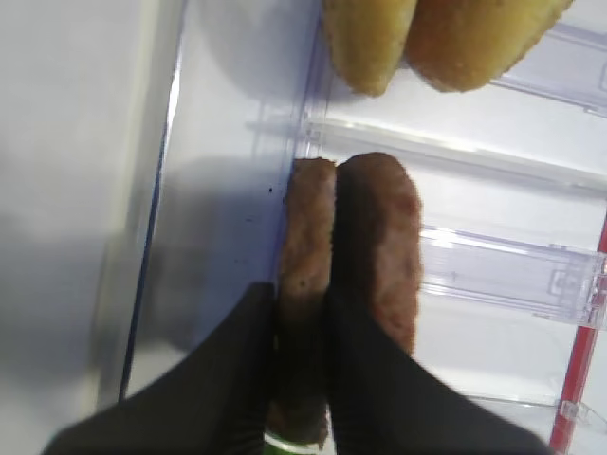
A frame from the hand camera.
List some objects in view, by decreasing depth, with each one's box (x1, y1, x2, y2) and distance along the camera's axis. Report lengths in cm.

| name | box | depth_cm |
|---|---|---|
| clear plastic container | [295, 24, 607, 442] | 24.4 |
| yellow potato | [405, 0, 572, 91] | 14.5 |
| yellow potato | [323, 0, 417, 96] | 13.4 |

